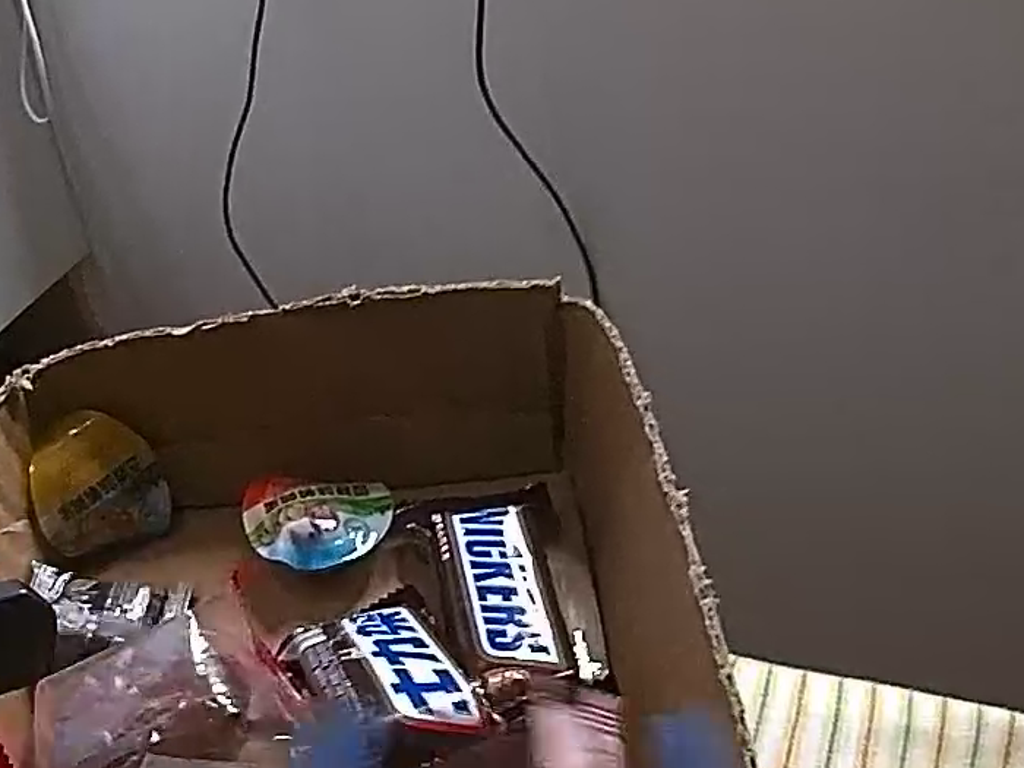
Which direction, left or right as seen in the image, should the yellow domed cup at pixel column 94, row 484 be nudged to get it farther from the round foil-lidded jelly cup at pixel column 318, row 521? Left.
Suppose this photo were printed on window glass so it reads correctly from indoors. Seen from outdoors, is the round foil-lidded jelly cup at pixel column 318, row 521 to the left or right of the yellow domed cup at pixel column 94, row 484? Left.
